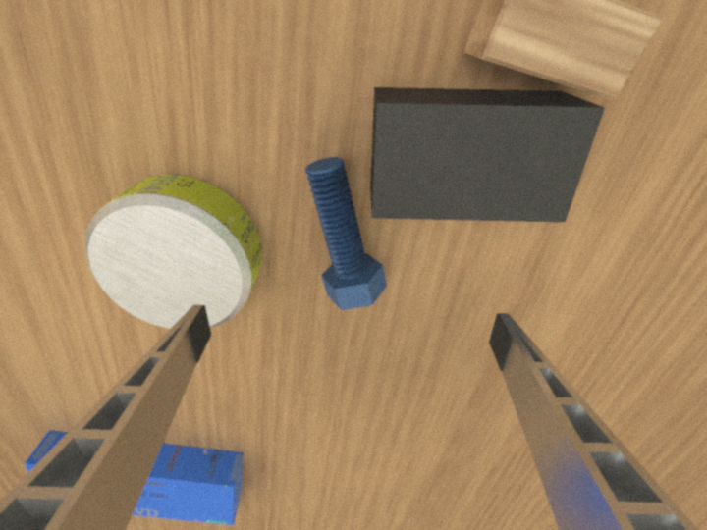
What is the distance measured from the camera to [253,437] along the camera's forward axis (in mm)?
336

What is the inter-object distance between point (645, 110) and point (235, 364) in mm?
289

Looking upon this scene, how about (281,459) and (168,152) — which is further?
(281,459)

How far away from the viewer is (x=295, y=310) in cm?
25.8

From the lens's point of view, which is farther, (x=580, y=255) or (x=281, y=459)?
(x=281, y=459)

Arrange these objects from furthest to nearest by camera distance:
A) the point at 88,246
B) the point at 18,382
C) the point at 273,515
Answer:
1. the point at 273,515
2. the point at 18,382
3. the point at 88,246

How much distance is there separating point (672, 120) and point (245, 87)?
207mm

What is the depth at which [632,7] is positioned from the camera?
138mm

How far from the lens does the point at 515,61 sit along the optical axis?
0.15m

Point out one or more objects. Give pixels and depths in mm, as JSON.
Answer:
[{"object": "block", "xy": [478, 153], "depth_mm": 161}, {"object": "box", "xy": [181, 482], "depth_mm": 319}, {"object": "can", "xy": [174, 250], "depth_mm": 193}, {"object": "bolt", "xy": [343, 238], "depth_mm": 201}]

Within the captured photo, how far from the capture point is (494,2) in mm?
149

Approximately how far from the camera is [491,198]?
0.17 metres

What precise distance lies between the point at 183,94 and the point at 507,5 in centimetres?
14.5

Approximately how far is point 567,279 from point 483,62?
14.0 cm

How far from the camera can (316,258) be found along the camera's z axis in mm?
236

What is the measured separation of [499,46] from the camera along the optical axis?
145mm

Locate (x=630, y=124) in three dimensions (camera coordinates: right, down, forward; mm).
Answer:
(136, -69, 191)

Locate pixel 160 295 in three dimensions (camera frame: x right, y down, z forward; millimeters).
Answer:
(-104, 17, 209)
